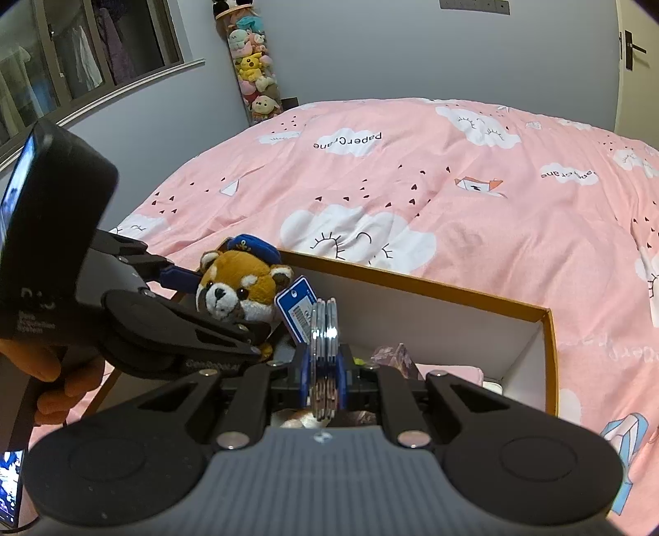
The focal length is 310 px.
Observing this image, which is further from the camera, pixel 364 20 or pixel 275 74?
pixel 275 74

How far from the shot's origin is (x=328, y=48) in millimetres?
1594

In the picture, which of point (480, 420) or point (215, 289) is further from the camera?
point (215, 289)

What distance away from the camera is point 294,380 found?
0.306 ft

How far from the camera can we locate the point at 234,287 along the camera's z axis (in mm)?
212

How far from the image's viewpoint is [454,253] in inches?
14.04

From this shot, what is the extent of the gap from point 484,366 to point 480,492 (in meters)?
0.255

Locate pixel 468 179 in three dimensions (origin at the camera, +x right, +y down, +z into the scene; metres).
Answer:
(0.253, -0.173, 0.485)

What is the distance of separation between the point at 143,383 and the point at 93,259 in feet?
0.380

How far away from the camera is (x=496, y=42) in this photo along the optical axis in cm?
117.7

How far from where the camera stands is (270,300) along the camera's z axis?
0.725 ft

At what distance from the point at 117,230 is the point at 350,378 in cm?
64.0

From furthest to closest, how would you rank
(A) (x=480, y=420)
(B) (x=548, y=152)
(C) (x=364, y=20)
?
(C) (x=364, y=20) > (B) (x=548, y=152) > (A) (x=480, y=420)

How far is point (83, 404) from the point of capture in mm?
234

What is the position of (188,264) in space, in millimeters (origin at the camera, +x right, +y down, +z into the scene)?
(-189, -17, 397)

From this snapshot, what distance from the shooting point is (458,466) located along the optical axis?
0.046 metres

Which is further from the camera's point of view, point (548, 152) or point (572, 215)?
point (548, 152)

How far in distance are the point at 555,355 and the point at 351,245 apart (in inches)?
12.04

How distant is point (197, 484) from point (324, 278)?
225 millimetres

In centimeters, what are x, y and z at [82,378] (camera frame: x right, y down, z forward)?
(-13.1, 5.5, 12.1)

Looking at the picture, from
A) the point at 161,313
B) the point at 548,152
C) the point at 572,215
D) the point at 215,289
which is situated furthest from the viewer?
the point at 548,152

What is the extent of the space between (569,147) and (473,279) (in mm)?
675

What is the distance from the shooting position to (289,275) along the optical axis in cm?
23.3
